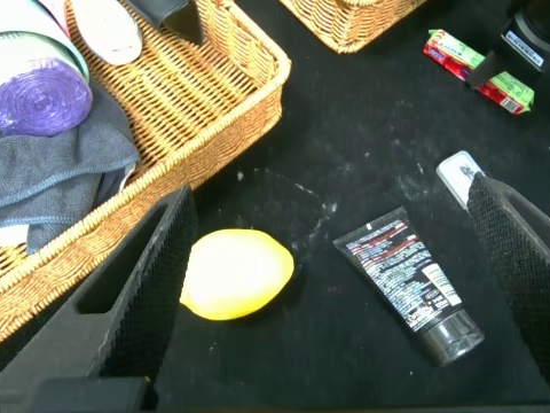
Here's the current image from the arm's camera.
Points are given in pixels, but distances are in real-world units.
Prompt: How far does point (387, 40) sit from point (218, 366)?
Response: 381 mm

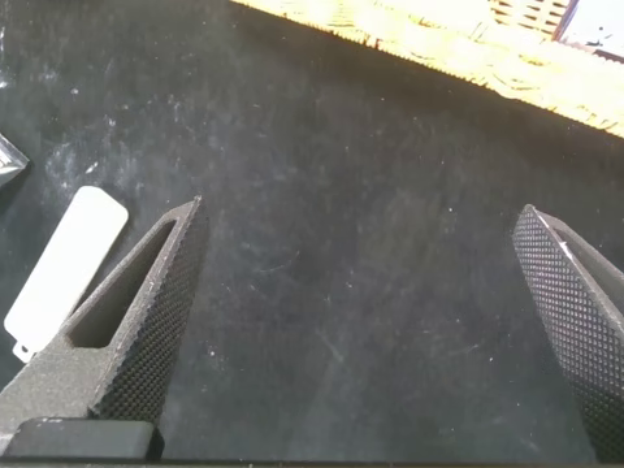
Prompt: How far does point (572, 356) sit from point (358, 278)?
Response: 172 mm

